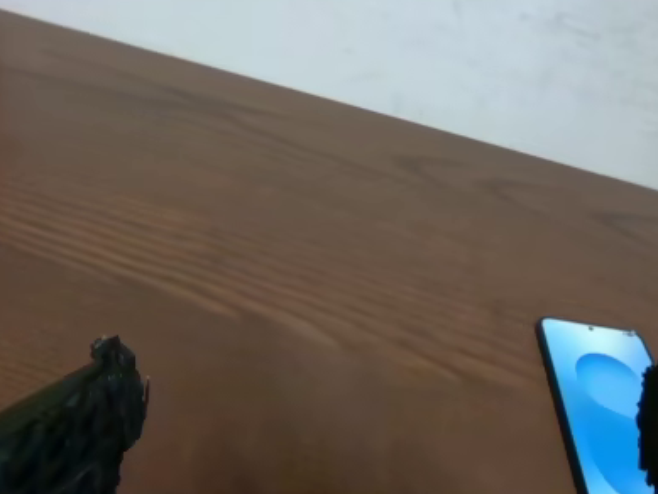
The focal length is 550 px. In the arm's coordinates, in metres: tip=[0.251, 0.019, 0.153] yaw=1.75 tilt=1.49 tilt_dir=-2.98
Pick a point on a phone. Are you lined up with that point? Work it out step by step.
Phone: at (596, 356)
Spot straight below the gripper: below the image
Offset right in the image: about 0.168 m
Offset up in the image: about 0.184 m
Image right, in the arm's axes = (cos(yaw), sin(yaw)) = (cos(1.75), sin(1.75)) = (-0.178, 0.984)
Image up, in the arm's axes = (-sin(yaw), cos(yaw)) = (-0.984, -0.178)
Move = offset right * image right + offset up * image up = 0.168 * (-0.178, 0.984) + 0.184 * (-0.984, -0.178) = (-0.211, 0.133) m
Target = tip + move = (0.251, 0.019) + (-0.211, 0.133) = (0.040, 0.152) m
Distance to move = sqrt((-0.211)^2 + 0.133^2) = 0.249 m
Lined up (within 0.02 m)? 0.249 >= 0.02, so no
